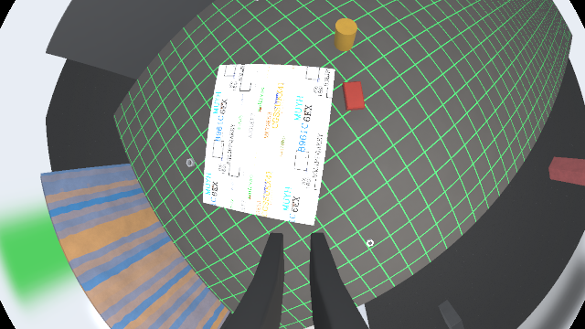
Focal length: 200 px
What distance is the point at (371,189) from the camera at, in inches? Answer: Estimated at 10.5 inches.
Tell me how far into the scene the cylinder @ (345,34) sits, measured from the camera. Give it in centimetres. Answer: 20.9 centimetres or so.
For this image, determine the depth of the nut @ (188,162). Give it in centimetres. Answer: I'd estimate 30.2 centimetres.
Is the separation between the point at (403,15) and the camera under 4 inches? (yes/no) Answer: No
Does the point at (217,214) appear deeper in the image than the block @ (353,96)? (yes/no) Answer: Yes
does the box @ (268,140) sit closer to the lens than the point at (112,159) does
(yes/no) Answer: Yes
